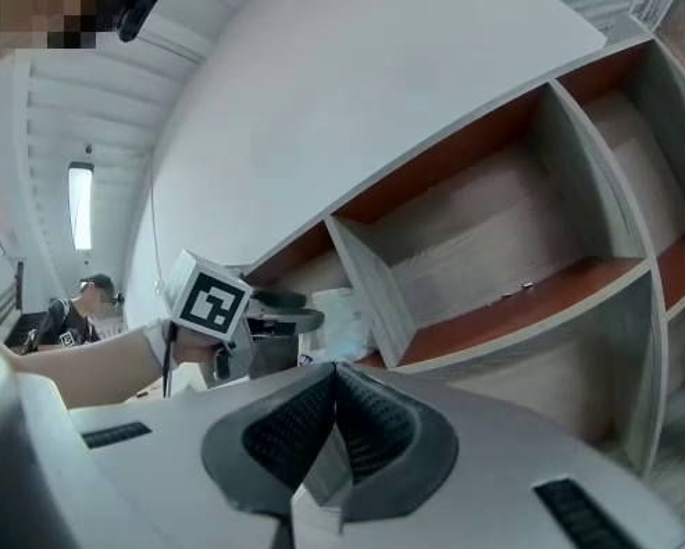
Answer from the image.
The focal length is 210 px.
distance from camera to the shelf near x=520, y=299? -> 23.2 cm
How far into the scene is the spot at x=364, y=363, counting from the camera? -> 28.7 cm
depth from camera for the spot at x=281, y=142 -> 46.5 cm
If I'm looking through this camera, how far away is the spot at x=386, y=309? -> 28.0 cm
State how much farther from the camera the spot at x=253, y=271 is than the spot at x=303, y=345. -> 4.8 cm
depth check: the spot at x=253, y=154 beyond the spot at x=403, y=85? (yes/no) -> yes
